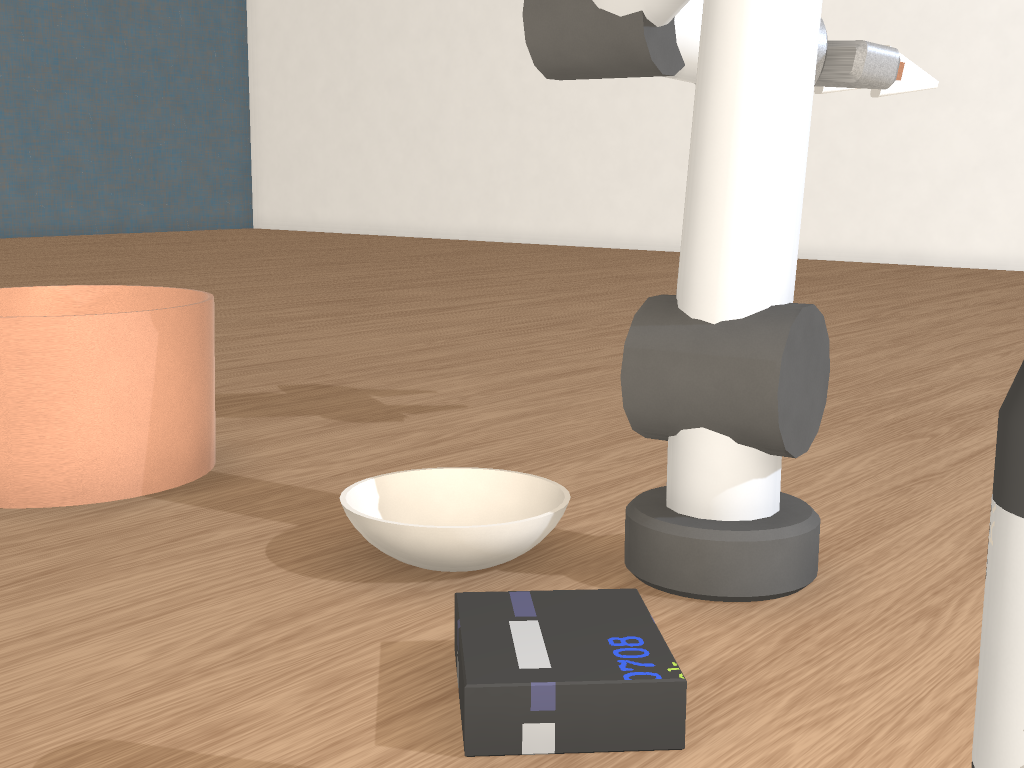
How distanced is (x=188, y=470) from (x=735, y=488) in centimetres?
37.6

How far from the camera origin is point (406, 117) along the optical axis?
11.813 feet

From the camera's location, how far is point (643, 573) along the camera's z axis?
0.59 metres

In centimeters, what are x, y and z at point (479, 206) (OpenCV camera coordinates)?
(-9.2, -50.4, 346.3)

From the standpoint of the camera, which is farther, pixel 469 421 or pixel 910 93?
pixel 910 93

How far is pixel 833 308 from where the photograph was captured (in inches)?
71.59

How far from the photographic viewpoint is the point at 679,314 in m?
0.59

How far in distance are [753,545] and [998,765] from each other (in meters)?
0.25

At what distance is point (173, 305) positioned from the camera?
34.78 inches

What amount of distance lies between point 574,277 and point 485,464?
4.922ft

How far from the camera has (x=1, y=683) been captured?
1.578 ft

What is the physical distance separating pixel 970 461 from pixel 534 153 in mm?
2558

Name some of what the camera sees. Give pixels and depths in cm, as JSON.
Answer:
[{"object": "bowl", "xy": [455, 507], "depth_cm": 68.6}]

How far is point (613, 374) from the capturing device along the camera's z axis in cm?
121.8

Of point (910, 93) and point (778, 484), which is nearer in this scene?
point (778, 484)

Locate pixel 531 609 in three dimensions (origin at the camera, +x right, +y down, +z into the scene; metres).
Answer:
(0.008, 0.091, 0.490)

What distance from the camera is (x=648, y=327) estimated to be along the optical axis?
592mm

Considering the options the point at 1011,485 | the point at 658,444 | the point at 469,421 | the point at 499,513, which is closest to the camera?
the point at 1011,485
